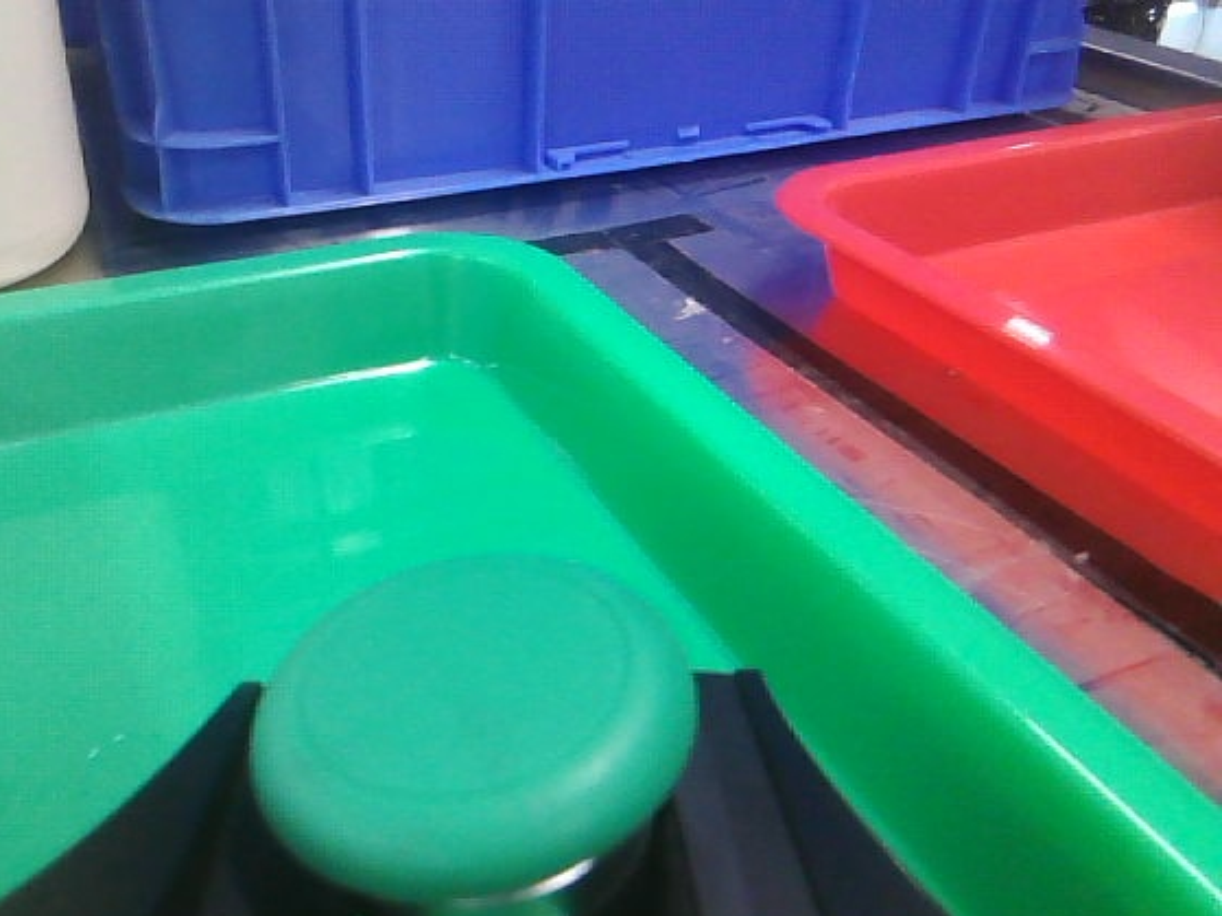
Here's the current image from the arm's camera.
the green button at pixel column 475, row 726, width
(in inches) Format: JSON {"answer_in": 1.4}
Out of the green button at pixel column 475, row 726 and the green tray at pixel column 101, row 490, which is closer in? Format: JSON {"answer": "green button"}
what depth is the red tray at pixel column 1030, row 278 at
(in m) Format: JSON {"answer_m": 0.352}
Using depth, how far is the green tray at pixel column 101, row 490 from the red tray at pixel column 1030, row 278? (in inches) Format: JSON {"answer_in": 11.5}
